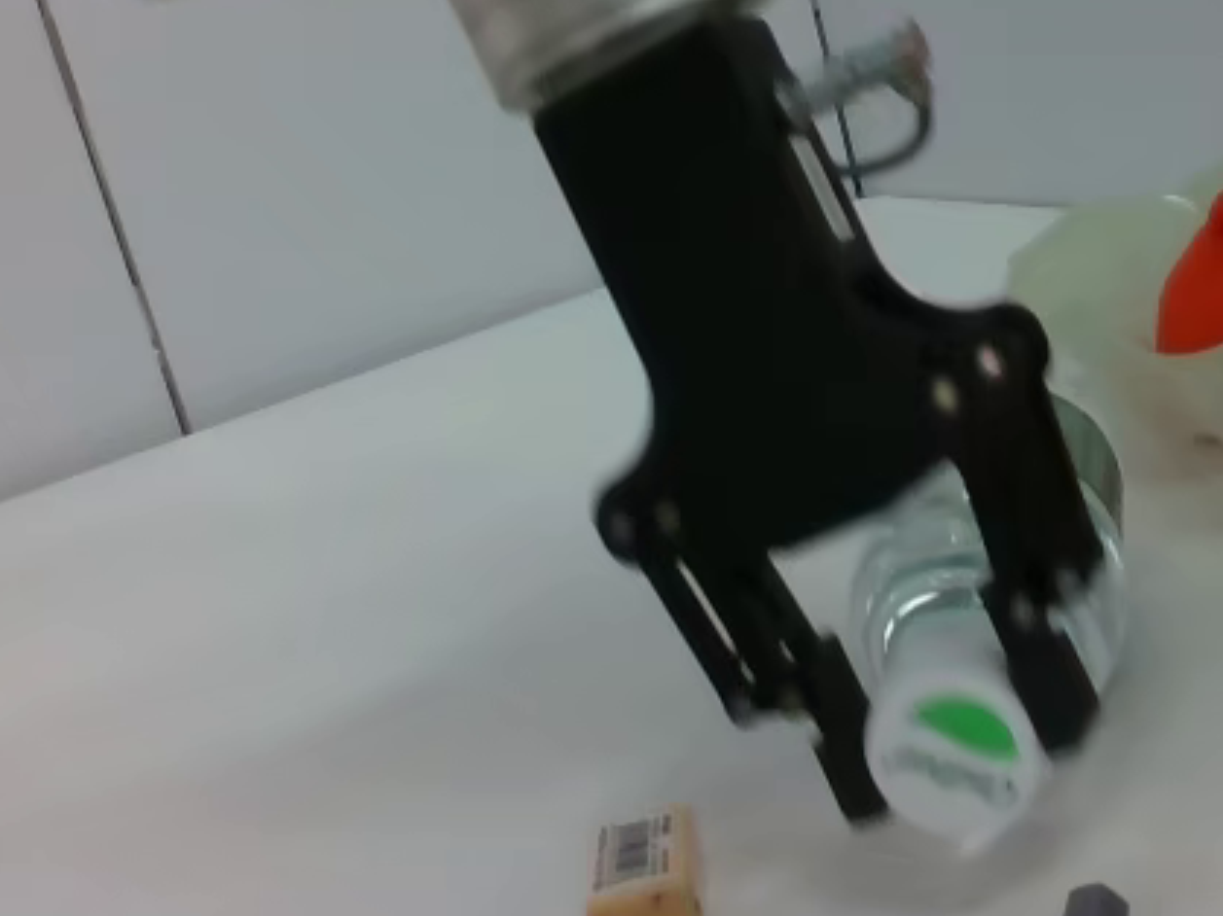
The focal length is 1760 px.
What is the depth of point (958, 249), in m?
0.878
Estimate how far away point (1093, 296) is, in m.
0.603
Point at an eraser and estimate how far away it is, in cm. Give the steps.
Position in the image: (640, 899)
Edges: (596, 873), (696, 873)
Apparent size = 696 − 596 = 100 px
True size ≈ 2.1 cm
Depth = focal length × true size / apparent size = 1760 × 2.1 / 100 = 37.0 cm
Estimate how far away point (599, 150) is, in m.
0.308
